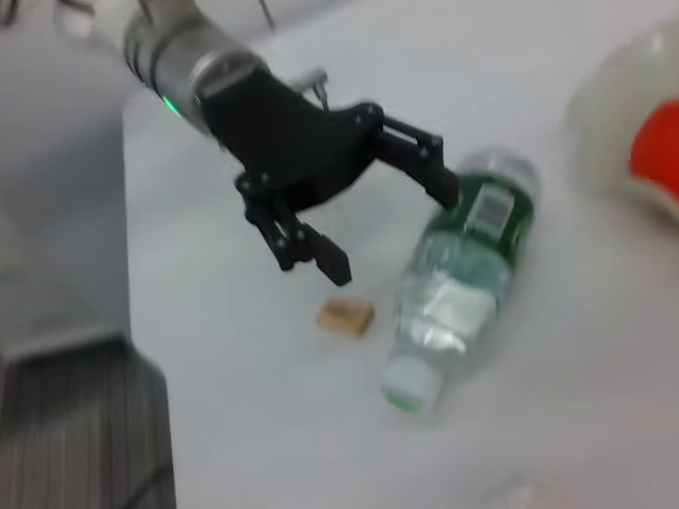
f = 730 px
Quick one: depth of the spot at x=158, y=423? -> 55.7in
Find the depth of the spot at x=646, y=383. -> 15.1in
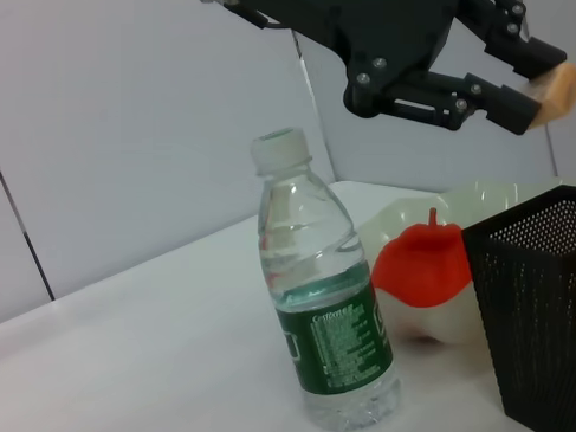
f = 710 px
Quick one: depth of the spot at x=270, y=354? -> 21.9in
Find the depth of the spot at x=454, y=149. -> 30.2in
